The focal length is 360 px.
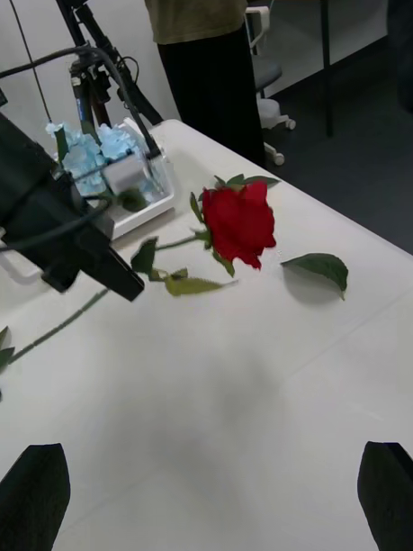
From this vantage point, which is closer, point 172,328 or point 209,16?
point 172,328

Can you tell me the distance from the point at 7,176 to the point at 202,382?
0.314 m

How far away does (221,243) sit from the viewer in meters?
0.329

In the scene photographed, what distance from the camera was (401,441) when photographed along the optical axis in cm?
34.1

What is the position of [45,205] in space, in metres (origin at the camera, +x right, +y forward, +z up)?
(-0.128, 0.281, 0.056)

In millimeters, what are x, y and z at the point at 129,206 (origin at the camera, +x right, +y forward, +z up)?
(-166, 761, 148)

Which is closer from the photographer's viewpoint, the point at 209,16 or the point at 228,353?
the point at 228,353

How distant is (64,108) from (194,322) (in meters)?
2.094

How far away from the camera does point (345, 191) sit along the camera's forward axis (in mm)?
1746

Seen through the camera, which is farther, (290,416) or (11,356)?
(11,356)

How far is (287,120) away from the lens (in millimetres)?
2297

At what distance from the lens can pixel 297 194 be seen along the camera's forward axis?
0.648m

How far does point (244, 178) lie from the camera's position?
2.403 feet

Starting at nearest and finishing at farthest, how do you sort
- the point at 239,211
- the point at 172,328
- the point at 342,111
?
the point at 239,211
the point at 172,328
the point at 342,111

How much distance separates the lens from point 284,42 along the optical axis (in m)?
2.481

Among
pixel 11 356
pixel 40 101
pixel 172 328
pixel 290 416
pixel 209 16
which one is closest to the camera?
pixel 290 416

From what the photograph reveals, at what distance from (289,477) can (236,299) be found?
0.244 meters

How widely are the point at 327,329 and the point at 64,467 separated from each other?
0.396m

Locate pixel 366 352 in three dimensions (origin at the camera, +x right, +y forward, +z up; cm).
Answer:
(18.7, 41.2, -9.0)

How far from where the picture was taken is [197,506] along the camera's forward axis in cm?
35.5

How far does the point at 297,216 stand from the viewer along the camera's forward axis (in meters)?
0.608

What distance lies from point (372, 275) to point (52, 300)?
540mm

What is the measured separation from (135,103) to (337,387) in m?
0.959
